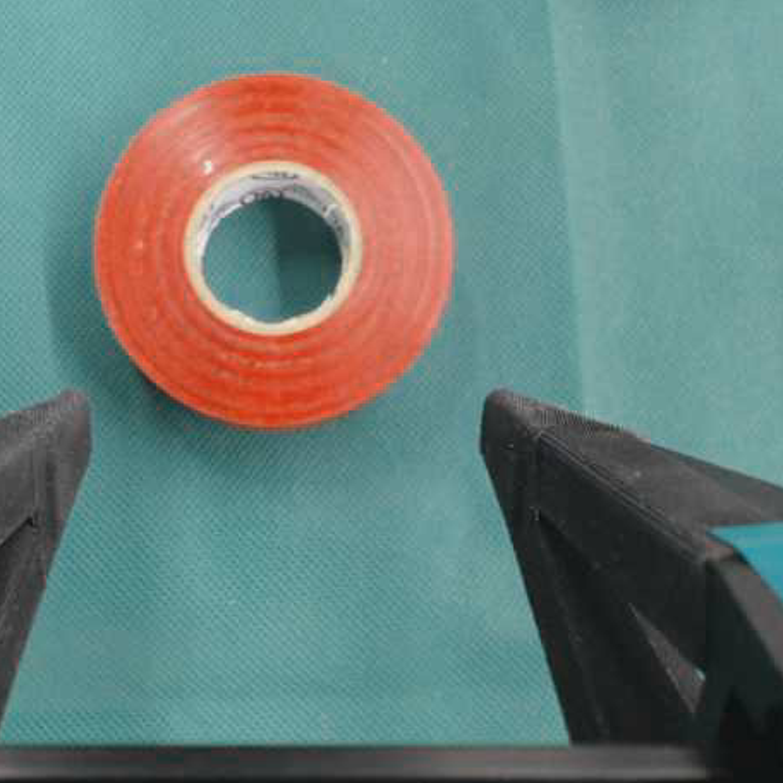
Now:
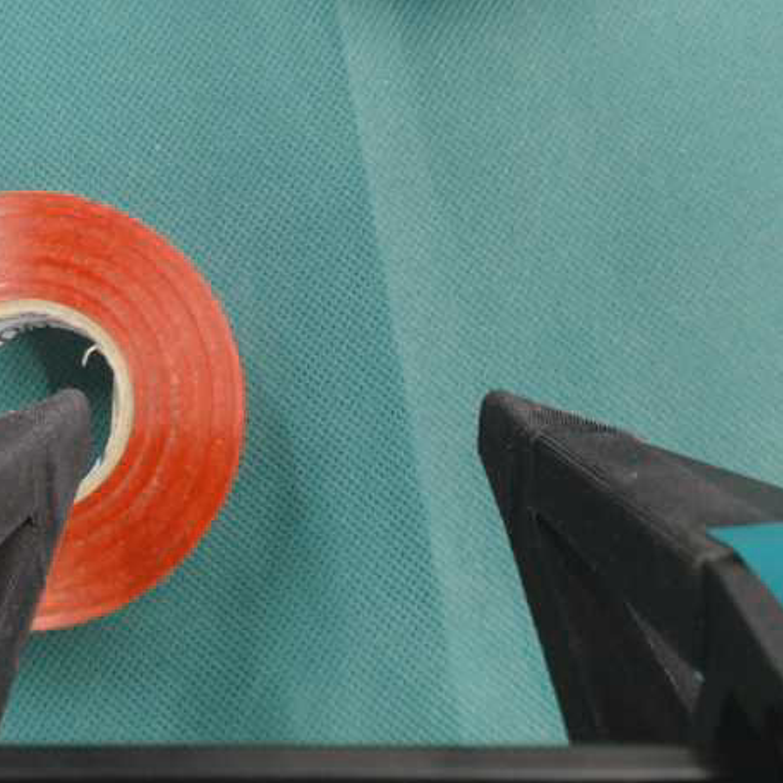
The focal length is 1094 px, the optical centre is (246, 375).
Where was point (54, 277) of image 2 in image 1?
[304, 145]
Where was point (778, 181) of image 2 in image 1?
out of view
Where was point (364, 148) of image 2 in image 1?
[557, 79]
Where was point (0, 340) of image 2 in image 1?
[243, 202]
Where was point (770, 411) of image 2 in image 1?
out of view
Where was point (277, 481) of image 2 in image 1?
[459, 343]
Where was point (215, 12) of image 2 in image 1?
out of view
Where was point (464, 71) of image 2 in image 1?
[646, 25]
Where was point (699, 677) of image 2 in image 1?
on the gripper
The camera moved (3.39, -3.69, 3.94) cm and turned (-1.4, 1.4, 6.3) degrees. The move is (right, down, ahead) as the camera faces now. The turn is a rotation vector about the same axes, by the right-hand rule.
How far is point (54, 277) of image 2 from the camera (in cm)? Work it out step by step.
Match in image 1: (304, 145)
Lens distortion: small
Corrected for the turn = (304, 145) rotated by (1.4, -1.4, -6.3) degrees = (250, 114)
Disparity in x = 250 − 54 = 196 px
Pixels from centre = 250 − 246 = 4 px
Depth = (focal length × move right − pixels from centre × move ahead) ÷ disparity = (1094 × 3.39 − 4 × 3.94) ÷ 196 = (3708.66 − 15.76) ÷ 196 = 3692.9 ÷ 196 = 18.8 cm
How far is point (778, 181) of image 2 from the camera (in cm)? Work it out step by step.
Match in image 1: out of view, so can't triangulate
Depth by eye ≈ 20.8 cm
